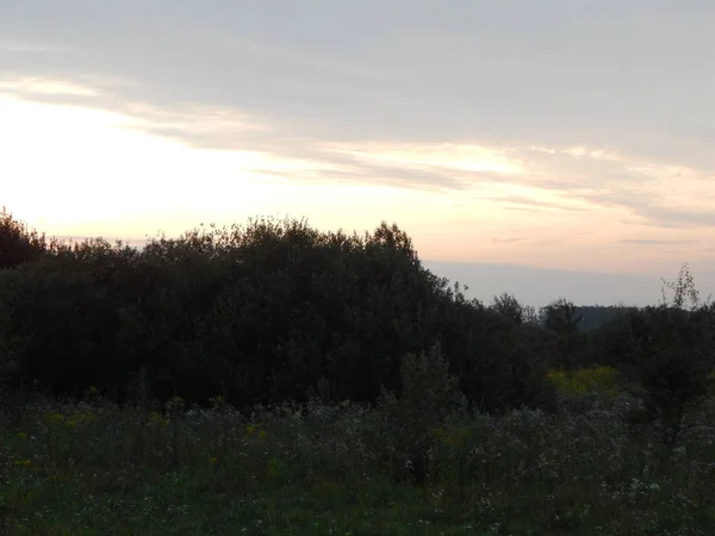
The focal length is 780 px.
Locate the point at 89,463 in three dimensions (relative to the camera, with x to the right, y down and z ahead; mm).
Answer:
(-3897, 2856, 11328)

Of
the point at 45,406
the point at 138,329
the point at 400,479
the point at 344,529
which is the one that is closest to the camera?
the point at 344,529

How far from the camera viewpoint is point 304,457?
11.1m

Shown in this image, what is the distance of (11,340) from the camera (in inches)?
639

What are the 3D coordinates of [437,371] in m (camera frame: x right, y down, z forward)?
(1.13, 1.45, 10.91)

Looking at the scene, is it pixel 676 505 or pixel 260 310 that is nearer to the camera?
pixel 676 505

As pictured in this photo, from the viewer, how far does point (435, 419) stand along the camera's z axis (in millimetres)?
10727

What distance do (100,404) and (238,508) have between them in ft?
29.7

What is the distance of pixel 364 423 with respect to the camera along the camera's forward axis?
1307 centimetres

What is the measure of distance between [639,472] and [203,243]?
16097 millimetres

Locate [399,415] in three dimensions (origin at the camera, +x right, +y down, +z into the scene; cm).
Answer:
(58, 203, 1073)

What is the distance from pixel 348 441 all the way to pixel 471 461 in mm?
2148

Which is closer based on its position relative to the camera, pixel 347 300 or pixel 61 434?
pixel 61 434

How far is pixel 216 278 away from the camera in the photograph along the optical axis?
20953 millimetres

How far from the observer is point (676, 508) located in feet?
28.2

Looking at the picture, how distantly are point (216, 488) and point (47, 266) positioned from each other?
43.9 ft

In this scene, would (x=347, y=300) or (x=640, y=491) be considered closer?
(x=640, y=491)

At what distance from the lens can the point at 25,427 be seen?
13.5 meters

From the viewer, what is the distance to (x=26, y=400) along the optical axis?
1644 cm

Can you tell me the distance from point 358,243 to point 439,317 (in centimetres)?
379

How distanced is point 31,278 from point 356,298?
8.61 m

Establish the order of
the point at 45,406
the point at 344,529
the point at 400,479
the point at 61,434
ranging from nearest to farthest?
the point at 344,529 < the point at 400,479 < the point at 61,434 < the point at 45,406

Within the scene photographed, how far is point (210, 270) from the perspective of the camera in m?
21.0
